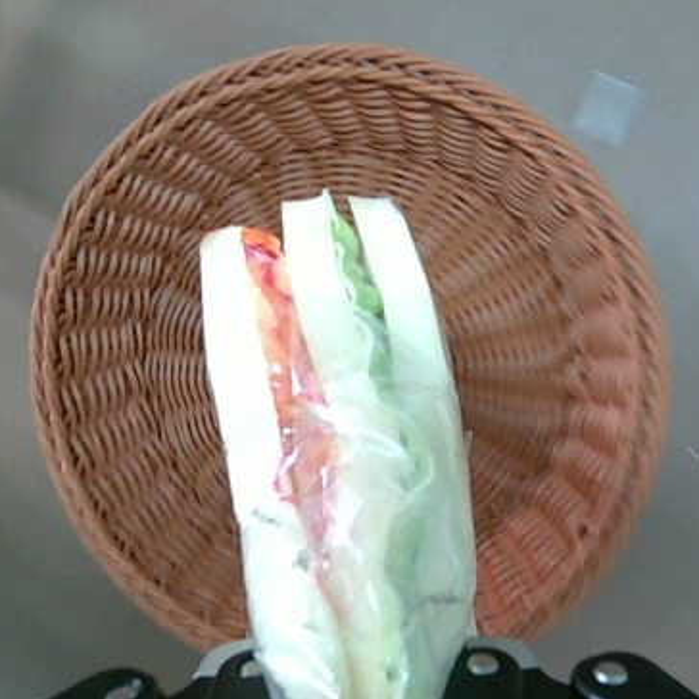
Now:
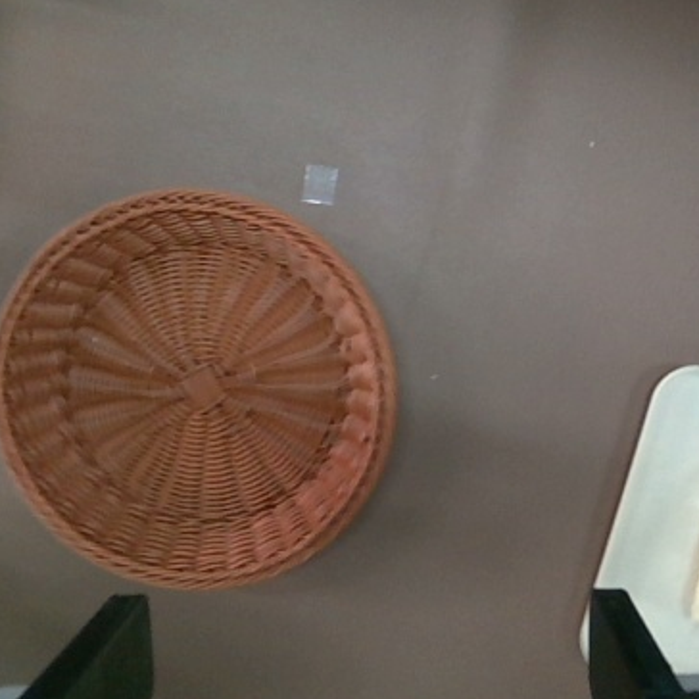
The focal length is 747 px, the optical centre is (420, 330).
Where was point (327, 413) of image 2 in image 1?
[516, 462]
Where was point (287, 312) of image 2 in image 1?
[502, 291]
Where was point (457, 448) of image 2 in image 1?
[696, 571]
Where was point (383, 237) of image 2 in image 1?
[681, 216]
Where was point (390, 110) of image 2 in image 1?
out of view
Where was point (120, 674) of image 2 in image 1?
on the gripper
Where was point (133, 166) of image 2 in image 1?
[333, 10]
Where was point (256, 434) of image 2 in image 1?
hidden
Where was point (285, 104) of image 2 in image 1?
out of view
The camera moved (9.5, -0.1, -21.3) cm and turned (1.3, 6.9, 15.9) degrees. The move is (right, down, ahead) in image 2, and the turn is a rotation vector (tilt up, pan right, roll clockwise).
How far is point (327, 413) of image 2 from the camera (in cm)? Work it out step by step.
In image 1: (516, 462)
Lens distortion: small
Without the rotation = (516, 462) rotated by (-1.3, -6.9, -15.9) degrees = (461, 459)
Shift in x = 461 − 327 = 134 px
Pixels from centre = 461 − 420 = 41 px
Depth = (focal length × move right − pixels from centre × move ahead) / shift = (747 × 9.5 − 41 × (-21.3)) / 134 = (7096.5 − (-873.3)) / 134 = 7969.8 / 134 = 59.5 cm
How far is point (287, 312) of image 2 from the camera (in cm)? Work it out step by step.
In image 1: (502, 291)
Lens distortion: small
Without the rotation = (502, 291) rotated by (-1.3, -6.9, -15.9) degrees = (401, 299)
Shift in x = 401 − 287 = 114 px
Pixels from centre = 401 − 420 = -19 px
Depth = (focal length × move right − pixels from centre × move ahead) / shift = (747 × 9.5 − (-19) × (-21.3)) / 114 = (7096.5 − 404.7) / 114 = 6691.8 / 114 = 58.7 cm
